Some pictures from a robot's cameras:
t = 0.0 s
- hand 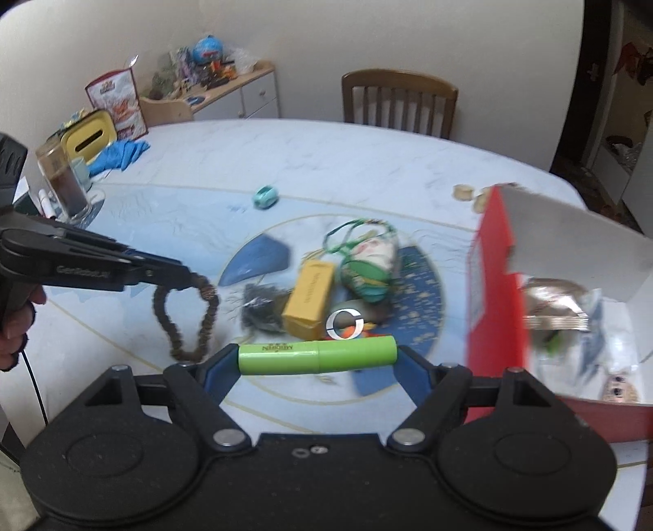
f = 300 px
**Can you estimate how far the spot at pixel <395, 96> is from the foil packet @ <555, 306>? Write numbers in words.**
One thousand one hundred twenty-nine millimetres

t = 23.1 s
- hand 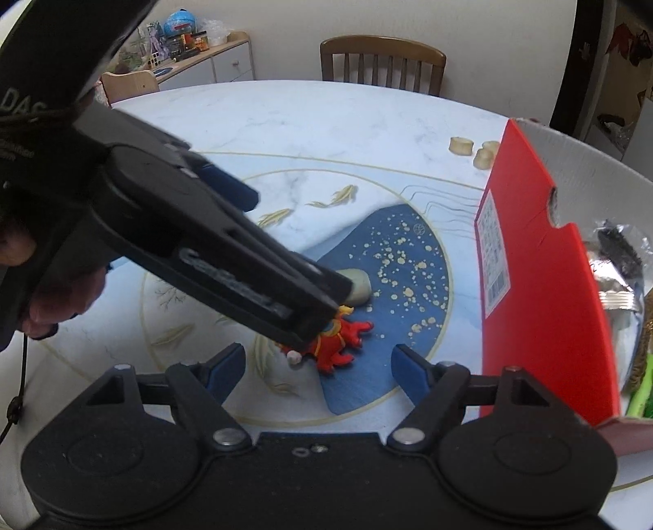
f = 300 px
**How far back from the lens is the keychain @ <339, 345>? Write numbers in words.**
One hundred seventy-six millimetres

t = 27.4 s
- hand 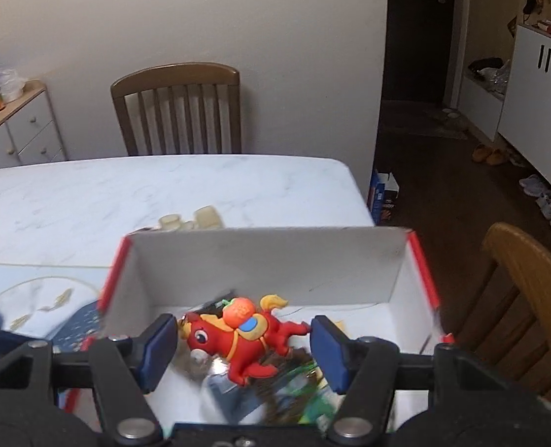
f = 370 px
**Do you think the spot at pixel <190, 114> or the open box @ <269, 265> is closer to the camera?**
The open box @ <269, 265>

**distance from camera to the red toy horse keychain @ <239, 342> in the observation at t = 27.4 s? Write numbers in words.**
One hundred thirty-five millimetres

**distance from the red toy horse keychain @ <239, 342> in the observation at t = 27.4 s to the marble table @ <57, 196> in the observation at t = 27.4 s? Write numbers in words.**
Six hundred five millimetres

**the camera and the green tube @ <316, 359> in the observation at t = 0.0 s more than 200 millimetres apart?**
No

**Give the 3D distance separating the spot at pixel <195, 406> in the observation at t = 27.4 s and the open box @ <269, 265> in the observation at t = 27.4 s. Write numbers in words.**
One hundred fifty-eight millimetres

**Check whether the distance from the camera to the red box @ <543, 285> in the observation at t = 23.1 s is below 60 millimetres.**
No

